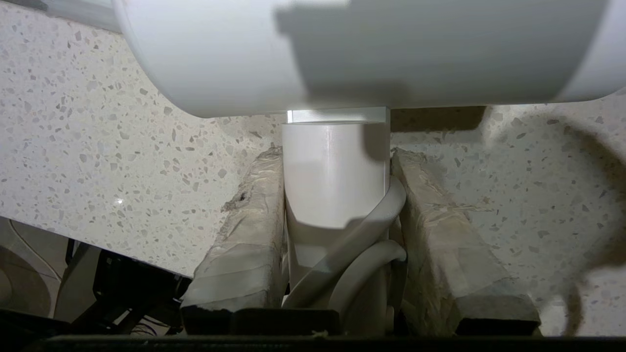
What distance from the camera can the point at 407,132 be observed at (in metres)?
0.159

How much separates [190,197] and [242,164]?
1.51 inches

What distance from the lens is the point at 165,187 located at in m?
0.183

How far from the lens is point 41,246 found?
1.325 metres

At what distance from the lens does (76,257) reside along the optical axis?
1004 mm

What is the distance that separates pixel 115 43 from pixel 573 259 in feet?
0.881

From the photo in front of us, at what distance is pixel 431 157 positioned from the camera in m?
0.160

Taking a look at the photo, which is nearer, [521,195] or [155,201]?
[521,195]

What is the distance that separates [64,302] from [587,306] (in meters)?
1.401

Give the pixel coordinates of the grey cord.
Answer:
[362,234]

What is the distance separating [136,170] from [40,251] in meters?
1.612

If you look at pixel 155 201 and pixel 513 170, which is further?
pixel 155 201

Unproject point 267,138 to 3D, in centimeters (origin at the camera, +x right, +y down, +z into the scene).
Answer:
(-2.5, -2.0, 16.8)

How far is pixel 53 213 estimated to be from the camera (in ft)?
0.653

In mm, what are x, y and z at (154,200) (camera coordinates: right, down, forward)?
(-95, 14, 186)

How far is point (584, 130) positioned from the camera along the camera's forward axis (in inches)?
5.84

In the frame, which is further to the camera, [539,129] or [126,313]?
[126,313]

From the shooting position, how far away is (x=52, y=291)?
141.9 centimetres
